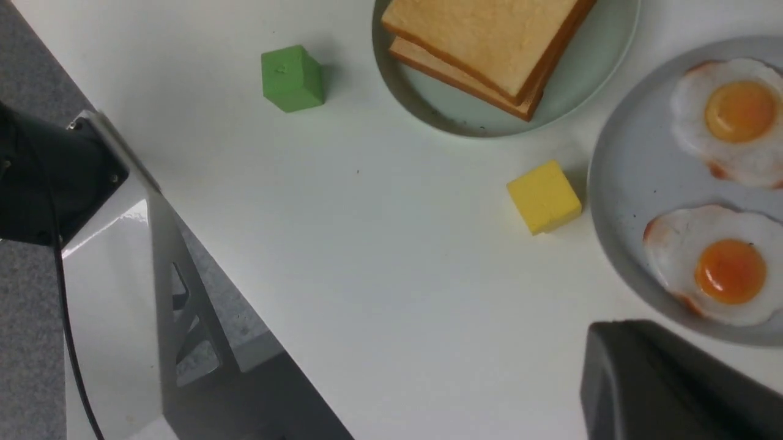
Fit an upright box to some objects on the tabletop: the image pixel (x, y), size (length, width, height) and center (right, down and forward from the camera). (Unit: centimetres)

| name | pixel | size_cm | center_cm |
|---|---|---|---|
| green cube | [292, 79] | [4.2, 3.8, 3.7] | [-7.4, -10.7, 44.2] |

